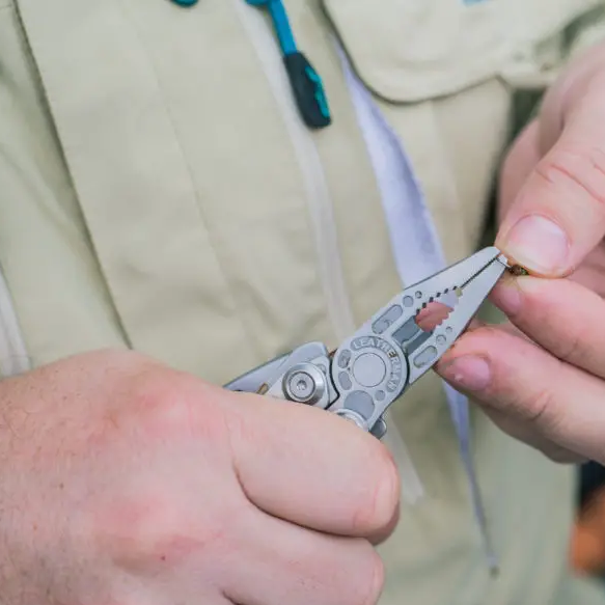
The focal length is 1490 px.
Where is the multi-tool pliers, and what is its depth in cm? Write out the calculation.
Position in the image: (380, 349)
Opposite edges: (229, 389), (507, 266)
Apparent size = sqrt((507 - 229)**2 + (389 - 266)**2) = 304 px
True size ~ 7.7 cm
Distance = focal length * true size / apparent size = 1490 * 7.7 / 304 = 37.7 cm
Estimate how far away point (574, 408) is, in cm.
40.9
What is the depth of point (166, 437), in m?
0.338
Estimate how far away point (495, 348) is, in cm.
39.9
